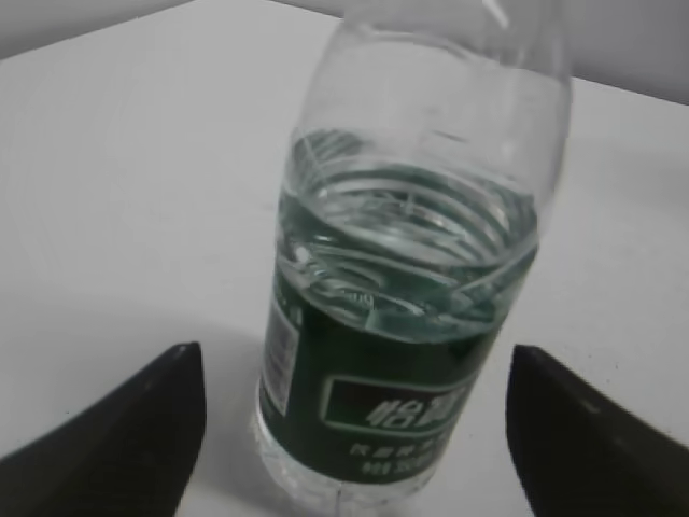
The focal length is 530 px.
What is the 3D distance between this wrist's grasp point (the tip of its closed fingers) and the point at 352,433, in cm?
1.6

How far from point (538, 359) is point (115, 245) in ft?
0.57

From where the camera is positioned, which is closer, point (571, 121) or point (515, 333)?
point (515, 333)

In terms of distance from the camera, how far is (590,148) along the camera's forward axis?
41.2 centimetres

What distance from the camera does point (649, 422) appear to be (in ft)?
0.64

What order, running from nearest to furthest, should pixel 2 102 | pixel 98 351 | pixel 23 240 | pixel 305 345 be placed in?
pixel 305 345
pixel 98 351
pixel 23 240
pixel 2 102

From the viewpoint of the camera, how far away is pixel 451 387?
0.399ft

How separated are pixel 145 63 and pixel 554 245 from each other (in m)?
0.32

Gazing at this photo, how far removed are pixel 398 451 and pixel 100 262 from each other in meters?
0.14

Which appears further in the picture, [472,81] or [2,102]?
[472,81]

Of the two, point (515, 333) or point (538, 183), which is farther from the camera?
point (538, 183)

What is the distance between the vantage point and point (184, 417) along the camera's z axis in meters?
0.11

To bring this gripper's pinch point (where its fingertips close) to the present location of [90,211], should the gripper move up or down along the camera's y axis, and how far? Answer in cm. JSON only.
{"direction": "up", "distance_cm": 4.5}

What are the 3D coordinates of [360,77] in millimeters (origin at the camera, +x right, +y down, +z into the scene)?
(13, -138, 448)

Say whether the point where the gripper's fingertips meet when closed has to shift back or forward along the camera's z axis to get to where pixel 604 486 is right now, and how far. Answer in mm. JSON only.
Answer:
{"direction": "back", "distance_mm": 41}

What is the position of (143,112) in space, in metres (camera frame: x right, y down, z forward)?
(-0.125, -0.080, 0.332)

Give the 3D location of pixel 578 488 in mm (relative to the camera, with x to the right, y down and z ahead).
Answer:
(39, 41, 88)

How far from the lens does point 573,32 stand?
1.971 feet

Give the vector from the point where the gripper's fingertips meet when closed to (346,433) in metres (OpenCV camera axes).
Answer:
(-0.002, 0.014, 0.007)

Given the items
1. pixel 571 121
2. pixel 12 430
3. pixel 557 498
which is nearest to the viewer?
pixel 557 498

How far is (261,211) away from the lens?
26.0cm

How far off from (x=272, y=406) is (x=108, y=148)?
207mm

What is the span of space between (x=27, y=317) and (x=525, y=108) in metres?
0.41

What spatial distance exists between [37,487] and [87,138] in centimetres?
26.3

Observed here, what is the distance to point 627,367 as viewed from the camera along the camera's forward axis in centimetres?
21.5

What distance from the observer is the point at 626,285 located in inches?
10.35

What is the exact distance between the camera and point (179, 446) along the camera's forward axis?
0.343 feet
